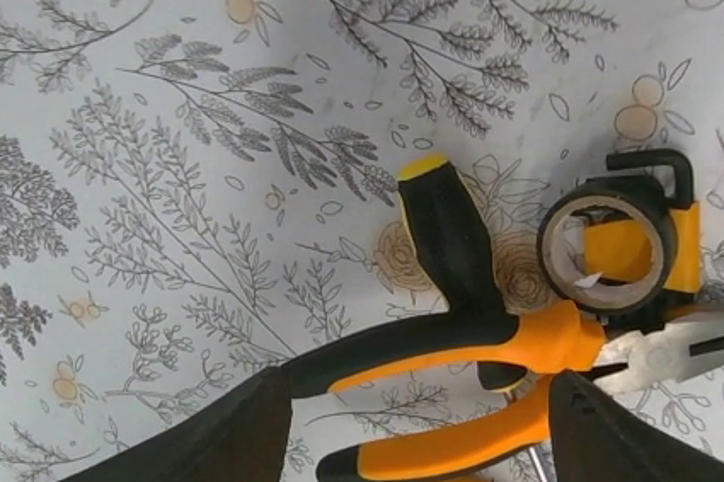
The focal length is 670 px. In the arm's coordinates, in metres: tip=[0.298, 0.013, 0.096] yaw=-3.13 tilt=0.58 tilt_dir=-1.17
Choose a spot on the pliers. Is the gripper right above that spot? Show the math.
Pliers: at (549, 341)
Where the gripper would land: (472, 287)
Offset right in the image ≈ 0.026 m
Offset up in the image ≈ -0.013 m
Image right, in the arm's axes = (cos(yaw), sin(yaw)) = (cos(-3.13), sin(-3.13)) = (-1.000, -0.012)
Image up, in the arm's axes = (-sin(yaw), cos(yaw)) = (0.012, -1.000)
Move = offset right × image right + offset up × image up = 0.026 × (-1.000, -0.012) + (-0.013) × (0.012, -1.000) = (-0.026, 0.013) m
New position = tip + move = (0.298, 0.013) + (-0.026, 0.013) = (0.272, 0.026) m
Distance to move = √((-0.026)² + 0.013²) = 0.029 m
Lined up (within 0.02 m)? 0.029 ≥ 0.02, so no
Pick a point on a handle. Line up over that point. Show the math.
Handle: at (457, 450)
Where the gripper would land: (472, 287)
Offset right in the image ≈ -0.004 m
Offset up in the image ≈ -0.058 m
Image right, in the arm's axes = (cos(yaw), sin(yaw)) = (cos(-3.13), sin(-3.13)) = (-1.000, -0.012)
Image up, in the arm's axes = (-sin(yaw), cos(yaw)) = (0.012, -1.000)
Move = offset right × image right + offset up × image up = -0.004 × (-1.000, -0.012) + (-0.058) × (0.012, -1.000) = (0.003, 0.058) m
New position = tip + move = (0.298, 0.013) + (0.003, 0.058) = (0.301, 0.071) m
Distance to move = √(0.003² + 0.058²) = 0.058 m
Lined up to begin with (within 0.02 m)? 0.058 ≥ 0.02, so no
